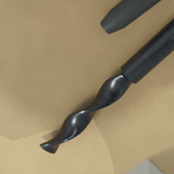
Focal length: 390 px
### Estimate how far from the lens the spot at pixel (120, 96) is.
18.0 cm.

### Along the viewing direction, how far away is the spot at pixel (24, 93)?
19.1 cm.

### i need the depth for the spot at pixel (69, 31)
17.5 cm.

### Give the depth of the spot at pixel (148, 161) relative to the camera.
20.4 cm.

### please estimate depth for the spot at pixel (20, 88)
19.0 cm.

### I want to know how far the spot at pixel (142, 137) is from the camera.
19.9 cm.

### Say whether the spot at pixel (119, 7) is located less than 38 cm from the camera that shot this.
Yep.

### Calculate the distance from the spot at pixel (24, 93) to the spot at pixel (120, 96).
4.8 cm.

